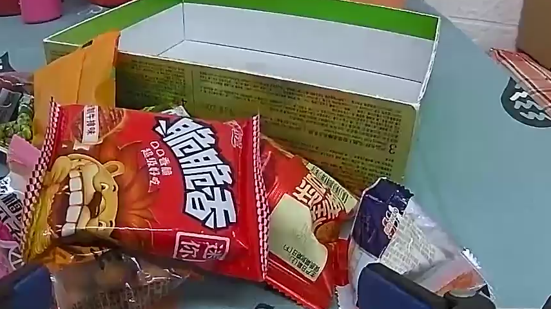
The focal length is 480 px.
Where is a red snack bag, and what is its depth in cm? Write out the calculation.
Location: (165, 193)
Opposite edges: (28, 183), (267, 201)
Size in the image = √((267 − 28)² + (201 − 183)²) = 240 px
Real size ≈ 10.7 cm
Depth = focal length × real size / size in the image = 480 × 10.7 / 240 = 21.4 cm
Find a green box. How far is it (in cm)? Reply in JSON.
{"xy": [294, 109], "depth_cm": 27.6}
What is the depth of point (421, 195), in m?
0.284
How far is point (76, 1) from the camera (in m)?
0.768
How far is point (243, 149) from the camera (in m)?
0.227
